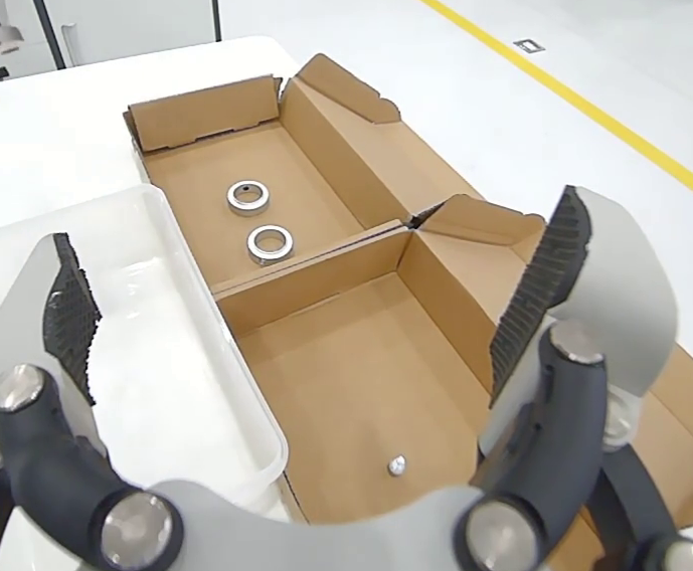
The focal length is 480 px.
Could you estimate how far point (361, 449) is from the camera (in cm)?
43.4

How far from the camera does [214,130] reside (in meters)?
0.648

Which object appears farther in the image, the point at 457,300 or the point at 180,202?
the point at 180,202

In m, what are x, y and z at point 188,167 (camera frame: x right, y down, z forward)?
(-0.212, -0.151, 0.612)

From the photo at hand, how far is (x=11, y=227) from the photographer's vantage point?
1.350 ft

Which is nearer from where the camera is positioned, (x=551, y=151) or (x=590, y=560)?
(x=590, y=560)

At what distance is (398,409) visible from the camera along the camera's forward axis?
45.8 cm

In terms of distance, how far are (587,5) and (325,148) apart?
2.886 m

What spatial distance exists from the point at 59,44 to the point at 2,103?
1.325ft

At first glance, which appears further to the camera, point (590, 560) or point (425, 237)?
point (425, 237)

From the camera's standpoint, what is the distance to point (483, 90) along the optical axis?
78.82 inches

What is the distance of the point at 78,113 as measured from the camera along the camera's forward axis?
0.669 meters

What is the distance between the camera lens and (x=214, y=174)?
0.607m

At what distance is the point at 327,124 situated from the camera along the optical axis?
609 mm

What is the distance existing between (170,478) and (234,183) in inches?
13.52

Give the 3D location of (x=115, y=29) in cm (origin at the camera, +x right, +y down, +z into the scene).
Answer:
(-52.5, -56.4, 98.6)

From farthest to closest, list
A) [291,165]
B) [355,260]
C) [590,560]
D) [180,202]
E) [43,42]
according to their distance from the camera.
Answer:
[43,42] → [291,165] → [180,202] → [355,260] → [590,560]

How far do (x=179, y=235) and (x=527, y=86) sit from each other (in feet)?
6.713

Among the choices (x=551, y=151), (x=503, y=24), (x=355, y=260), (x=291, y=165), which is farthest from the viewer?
(x=503, y=24)

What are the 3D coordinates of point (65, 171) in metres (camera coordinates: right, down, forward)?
(-0.367, -0.144, 0.596)

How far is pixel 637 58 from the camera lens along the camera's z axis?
2303 millimetres

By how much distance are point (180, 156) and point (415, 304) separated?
0.363 metres

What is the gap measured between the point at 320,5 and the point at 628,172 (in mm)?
1725
